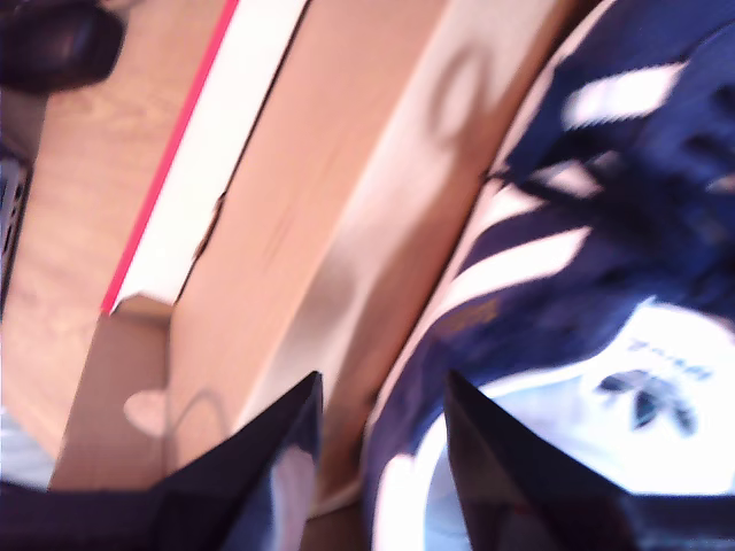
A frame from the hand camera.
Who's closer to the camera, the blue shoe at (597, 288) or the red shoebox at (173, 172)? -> blue shoe
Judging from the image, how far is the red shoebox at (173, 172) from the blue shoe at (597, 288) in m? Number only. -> 0.286
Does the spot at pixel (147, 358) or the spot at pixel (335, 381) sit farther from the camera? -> spot at pixel (147, 358)
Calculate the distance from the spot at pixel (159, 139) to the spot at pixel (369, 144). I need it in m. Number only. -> 0.292
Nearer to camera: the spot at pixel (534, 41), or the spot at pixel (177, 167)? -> spot at pixel (534, 41)
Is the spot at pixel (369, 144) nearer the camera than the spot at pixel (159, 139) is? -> Yep
